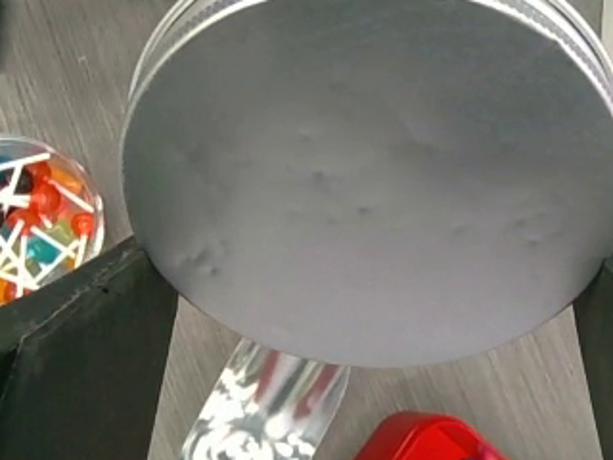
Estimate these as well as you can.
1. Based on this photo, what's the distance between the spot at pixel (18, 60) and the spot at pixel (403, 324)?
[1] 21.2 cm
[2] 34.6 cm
2
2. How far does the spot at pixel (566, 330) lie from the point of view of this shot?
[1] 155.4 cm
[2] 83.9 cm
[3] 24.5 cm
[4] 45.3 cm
4
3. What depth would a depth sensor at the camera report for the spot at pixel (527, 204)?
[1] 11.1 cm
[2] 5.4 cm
1
